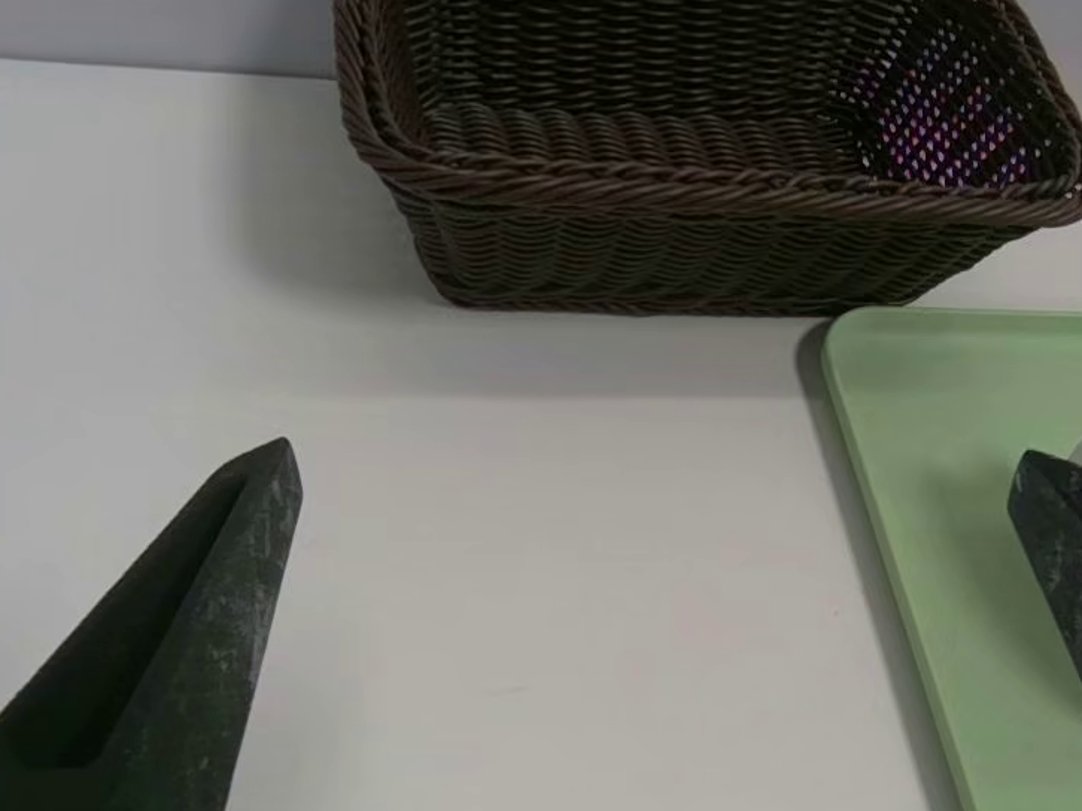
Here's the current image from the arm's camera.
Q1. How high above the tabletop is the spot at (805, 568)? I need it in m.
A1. 0.000 metres.

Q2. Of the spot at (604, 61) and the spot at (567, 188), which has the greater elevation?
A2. The spot at (567, 188).

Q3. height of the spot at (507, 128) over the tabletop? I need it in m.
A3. 0.016 metres.

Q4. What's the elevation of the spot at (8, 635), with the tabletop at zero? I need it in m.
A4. 0.000 metres.

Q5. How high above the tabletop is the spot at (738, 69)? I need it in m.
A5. 0.038 metres.

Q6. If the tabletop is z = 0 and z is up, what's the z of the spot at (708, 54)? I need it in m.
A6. 0.045 metres.

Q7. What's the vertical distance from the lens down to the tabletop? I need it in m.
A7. 0.308 metres.

